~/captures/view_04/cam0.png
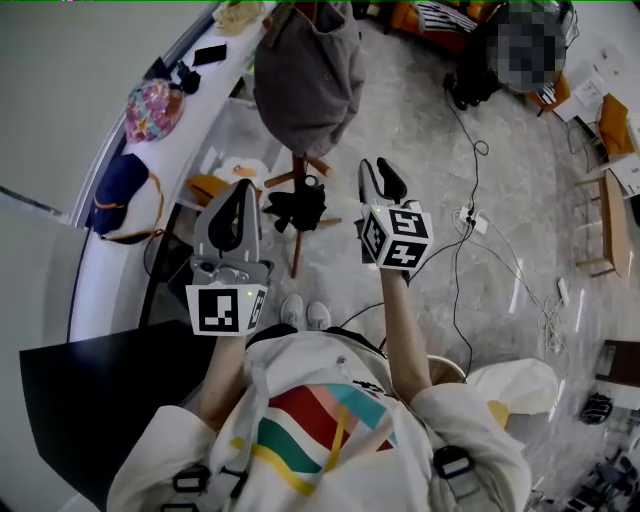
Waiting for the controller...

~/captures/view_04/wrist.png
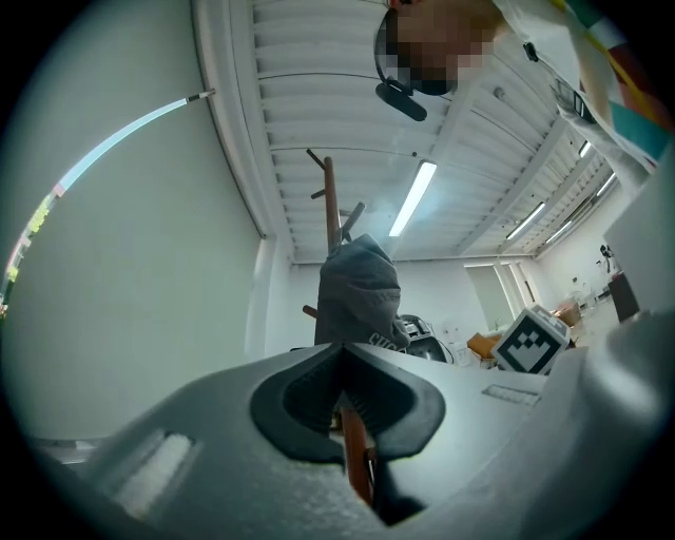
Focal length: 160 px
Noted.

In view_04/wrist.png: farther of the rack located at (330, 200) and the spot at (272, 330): spot at (272, 330)
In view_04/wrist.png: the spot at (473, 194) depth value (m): 1.96
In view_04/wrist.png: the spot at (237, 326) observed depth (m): 1.38
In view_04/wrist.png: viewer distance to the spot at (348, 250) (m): 0.25
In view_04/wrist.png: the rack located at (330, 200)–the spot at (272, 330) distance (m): 1.82
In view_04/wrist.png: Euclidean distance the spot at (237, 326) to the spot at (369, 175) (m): 2.24
